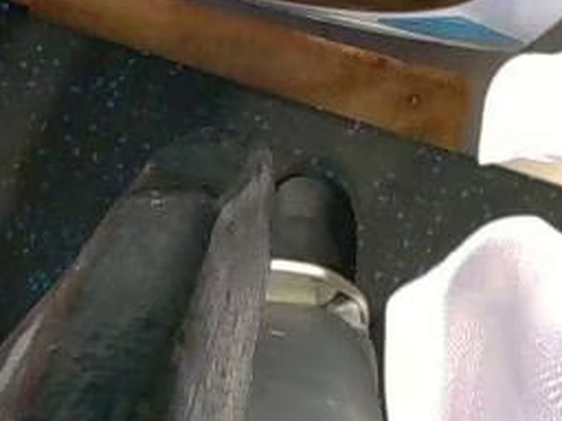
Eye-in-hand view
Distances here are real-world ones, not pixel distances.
<question>How far is the point at (x=380, y=106) located from the point at (x=145, y=319)?</question>
<answer>636 millimetres.</answer>
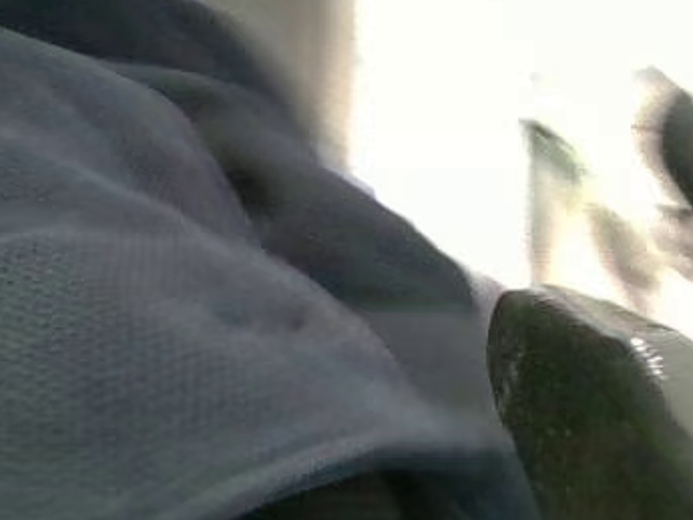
<question>How far is the point at (x=87, y=316) located from the point at (x=497, y=340)?</question>
<answer>51 millimetres.</answer>
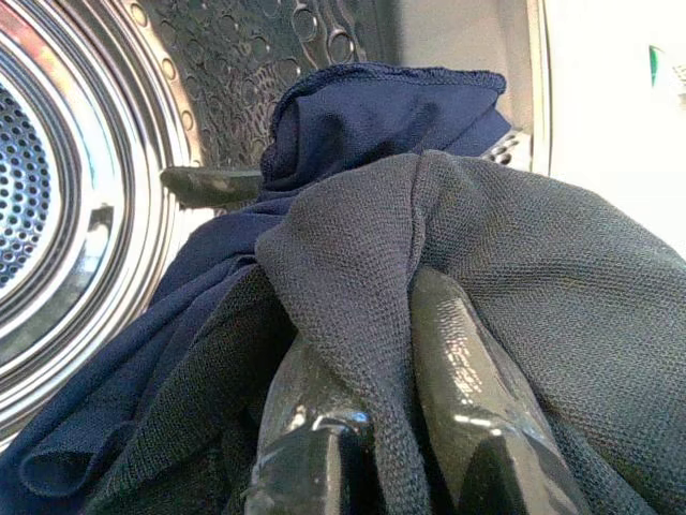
<question>How far is the point at (x=515, y=62) located from the point at (x=422, y=132)?</question>
<answer>63 millimetres.</answer>
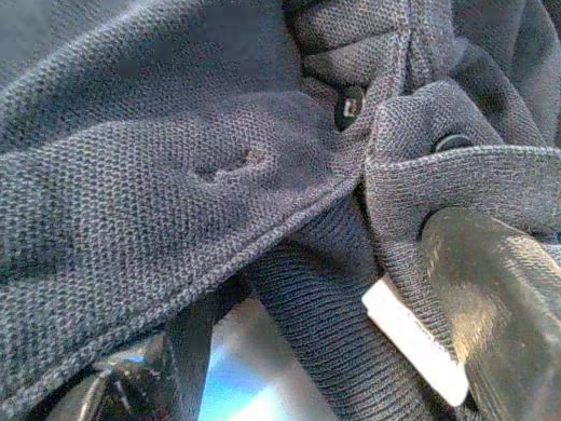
<question>How far is the point at (x=287, y=30) located from the point at (x=506, y=119)?</question>
<answer>62 millimetres.</answer>
